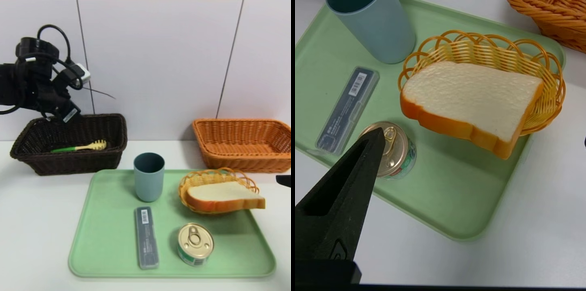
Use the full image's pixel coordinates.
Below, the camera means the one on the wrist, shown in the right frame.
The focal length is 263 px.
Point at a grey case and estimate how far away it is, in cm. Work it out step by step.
Position in the image: (347, 109)
Edge pixels: (325, 153), (368, 68)
Size in pixels = √((368 - 325)² + (153 - 68)²) = 95 px
Actual size ≈ 12.7 cm
Distance from the camera = focal length × actual size / size in pixels = 263 × 12.7 / 95 = 35.2 cm
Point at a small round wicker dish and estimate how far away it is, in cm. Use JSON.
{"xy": [548, 76], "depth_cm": 27.9}
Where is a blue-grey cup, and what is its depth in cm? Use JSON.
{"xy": [374, 24], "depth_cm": 29.0}
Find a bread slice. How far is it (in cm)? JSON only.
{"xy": [471, 97], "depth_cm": 25.8}
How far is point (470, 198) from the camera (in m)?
0.299
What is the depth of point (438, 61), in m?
0.313
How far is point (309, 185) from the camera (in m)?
0.344
